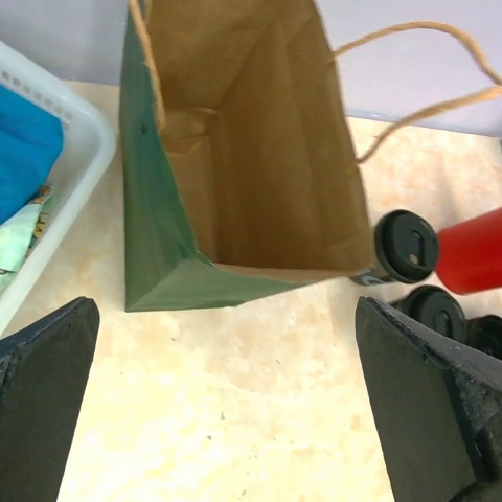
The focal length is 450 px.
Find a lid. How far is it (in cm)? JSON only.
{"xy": [407, 245], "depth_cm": 51.6}
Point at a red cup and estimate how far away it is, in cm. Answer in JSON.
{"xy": [493, 256], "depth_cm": 59.1}
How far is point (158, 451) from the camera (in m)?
0.452
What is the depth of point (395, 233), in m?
0.514
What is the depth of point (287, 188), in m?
0.353
